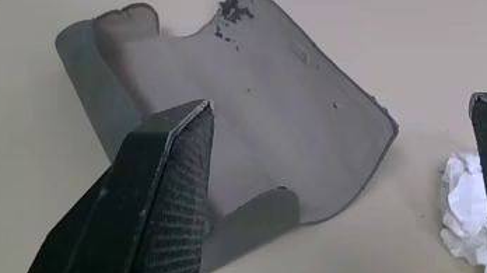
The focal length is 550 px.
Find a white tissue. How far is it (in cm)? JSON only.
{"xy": [468, 233], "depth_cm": 22.1}
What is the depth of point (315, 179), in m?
0.255
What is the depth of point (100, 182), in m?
0.070
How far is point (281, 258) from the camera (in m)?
0.222
